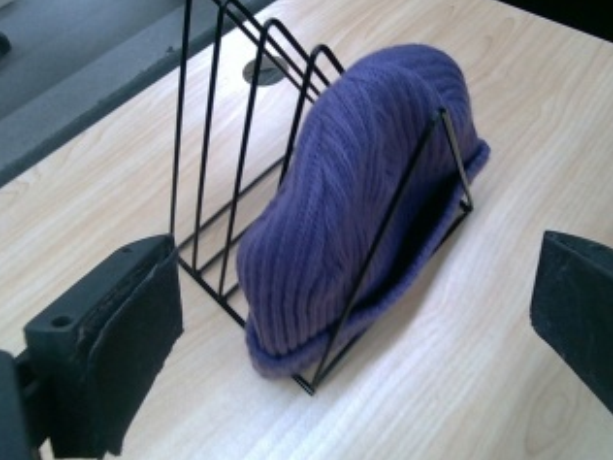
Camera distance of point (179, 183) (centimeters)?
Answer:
The depth is 38 cm.
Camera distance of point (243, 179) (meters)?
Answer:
Point (243, 179) sits about 0.37 m away.
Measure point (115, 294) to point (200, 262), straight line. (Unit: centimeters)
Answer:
Around 27 cm, point to point.
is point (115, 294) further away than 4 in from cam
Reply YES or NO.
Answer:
NO
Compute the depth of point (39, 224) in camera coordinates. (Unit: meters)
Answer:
Around 0.37 m.
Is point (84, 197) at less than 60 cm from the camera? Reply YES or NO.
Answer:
YES
